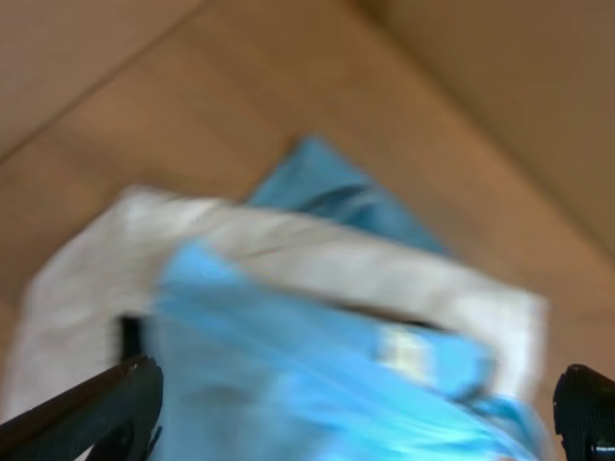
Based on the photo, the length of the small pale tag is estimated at 0.031 m.
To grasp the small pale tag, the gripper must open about 0.020 m.
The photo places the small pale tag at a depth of 0.218 m.
